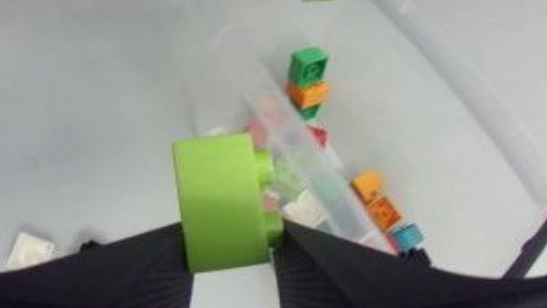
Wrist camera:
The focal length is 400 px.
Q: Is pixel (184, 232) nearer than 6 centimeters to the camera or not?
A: No.
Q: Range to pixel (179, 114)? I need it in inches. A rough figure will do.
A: Somewhere near 16 inches.
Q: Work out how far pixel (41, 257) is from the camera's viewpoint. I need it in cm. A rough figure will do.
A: I'd estimate 28 centimeters.
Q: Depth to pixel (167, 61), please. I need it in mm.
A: I'd estimate 443 millimeters.
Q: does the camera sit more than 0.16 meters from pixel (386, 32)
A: Yes.
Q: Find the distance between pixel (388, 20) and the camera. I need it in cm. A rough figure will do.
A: 33 centimeters, roughly.
